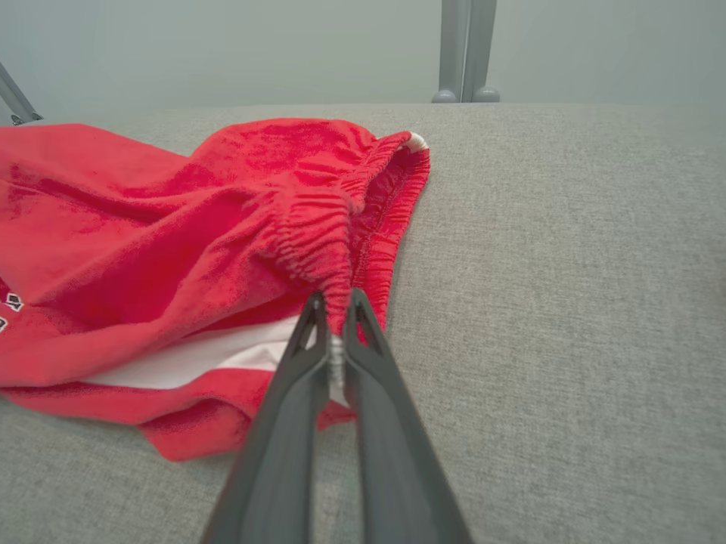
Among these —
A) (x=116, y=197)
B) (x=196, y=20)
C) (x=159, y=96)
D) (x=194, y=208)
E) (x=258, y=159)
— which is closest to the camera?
(x=194, y=208)

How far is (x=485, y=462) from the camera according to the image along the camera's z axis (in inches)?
5.49

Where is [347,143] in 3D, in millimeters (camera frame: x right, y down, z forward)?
(-10, -79, 228)

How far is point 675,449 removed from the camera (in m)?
0.138

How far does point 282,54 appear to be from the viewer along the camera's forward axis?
24.36 inches

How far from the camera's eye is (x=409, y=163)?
238 millimetres

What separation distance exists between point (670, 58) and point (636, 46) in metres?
0.049

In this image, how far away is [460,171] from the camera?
250 mm

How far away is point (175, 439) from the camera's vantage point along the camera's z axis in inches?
5.35

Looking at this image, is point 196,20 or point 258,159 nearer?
point 258,159

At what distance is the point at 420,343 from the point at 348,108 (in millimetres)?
270

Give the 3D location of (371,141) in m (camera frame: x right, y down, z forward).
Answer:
(0.005, -0.080, 0.229)

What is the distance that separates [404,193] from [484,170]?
62 mm

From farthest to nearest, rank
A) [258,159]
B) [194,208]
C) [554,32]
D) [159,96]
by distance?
[159,96] → [554,32] → [258,159] → [194,208]

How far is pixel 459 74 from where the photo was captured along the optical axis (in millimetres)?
601

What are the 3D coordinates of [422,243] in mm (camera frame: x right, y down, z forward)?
(32, -15, 208)

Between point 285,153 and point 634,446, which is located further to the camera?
point 285,153

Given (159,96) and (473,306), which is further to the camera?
(159,96)

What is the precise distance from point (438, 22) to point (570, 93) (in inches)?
8.99

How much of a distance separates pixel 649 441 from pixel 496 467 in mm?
55

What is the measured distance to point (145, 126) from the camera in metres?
0.363

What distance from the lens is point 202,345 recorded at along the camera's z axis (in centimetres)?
14.2

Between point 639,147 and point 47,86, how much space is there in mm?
1084
